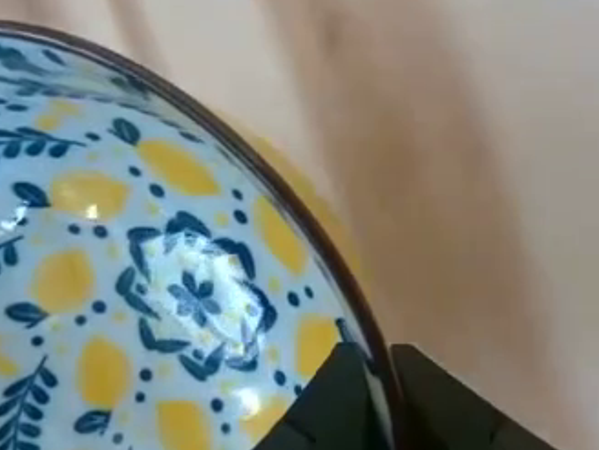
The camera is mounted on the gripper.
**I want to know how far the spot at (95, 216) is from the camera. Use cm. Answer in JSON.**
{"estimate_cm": 13.4}

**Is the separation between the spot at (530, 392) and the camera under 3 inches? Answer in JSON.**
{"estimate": false}

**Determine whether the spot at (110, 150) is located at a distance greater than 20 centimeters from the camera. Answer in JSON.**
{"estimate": false}

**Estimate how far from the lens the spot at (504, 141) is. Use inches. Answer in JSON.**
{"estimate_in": 5.2}

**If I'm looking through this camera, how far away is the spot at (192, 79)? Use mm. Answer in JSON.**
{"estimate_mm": 163}

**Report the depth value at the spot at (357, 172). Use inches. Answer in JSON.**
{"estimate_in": 5.8}

